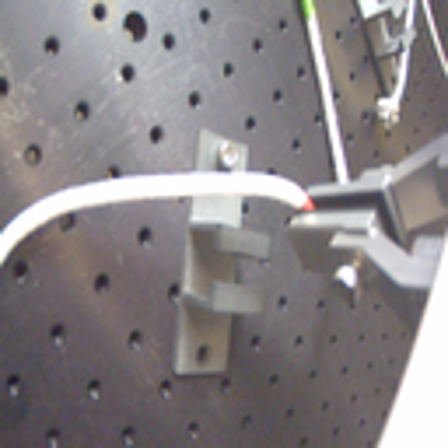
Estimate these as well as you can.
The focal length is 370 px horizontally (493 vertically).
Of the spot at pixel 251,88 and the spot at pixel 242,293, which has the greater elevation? spot at pixel 242,293
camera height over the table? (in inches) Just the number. 5.9
